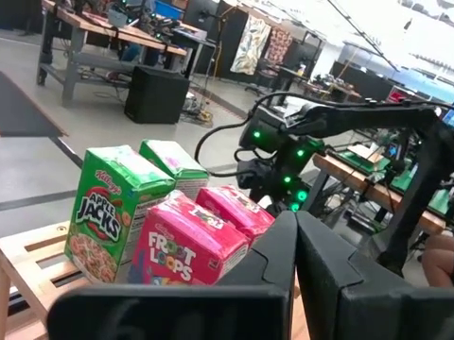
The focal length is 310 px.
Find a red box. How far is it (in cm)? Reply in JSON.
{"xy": [222, 199], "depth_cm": 27.8}
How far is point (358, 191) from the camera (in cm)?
168.4
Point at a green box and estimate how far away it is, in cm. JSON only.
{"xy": [126, 185], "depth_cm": 25.0}
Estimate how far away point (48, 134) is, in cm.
243.5
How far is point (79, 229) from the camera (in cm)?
28.5
